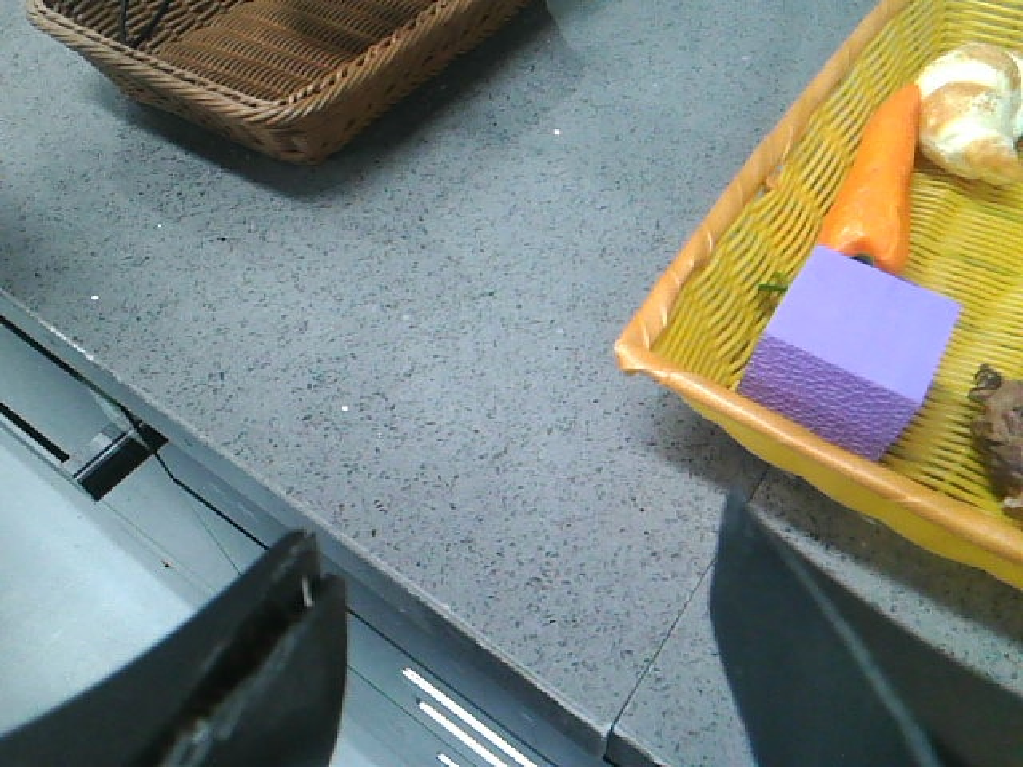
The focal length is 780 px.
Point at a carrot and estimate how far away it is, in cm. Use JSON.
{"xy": [868, 216], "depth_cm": 37.9}
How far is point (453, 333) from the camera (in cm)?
40.2
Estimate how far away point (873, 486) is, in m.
0.265
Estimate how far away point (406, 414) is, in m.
0.370
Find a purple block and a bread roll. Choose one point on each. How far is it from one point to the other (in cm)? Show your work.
Purple block: pixel (847, 355), depth ≈ 29.3 cm
Bread roll: pixel (971, 111), depth ≈ 41.5 cm
Gap in the image plane ≈ 17.4 cm
Depth gap = 41.5 - 29.3 = 12.2 cm
Distance = √(gap in the image plane² + depth gap²) = √(17.4² + 12.2²) = 21.3 cm
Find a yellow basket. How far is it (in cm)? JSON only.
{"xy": [700, 320], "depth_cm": 33.7}
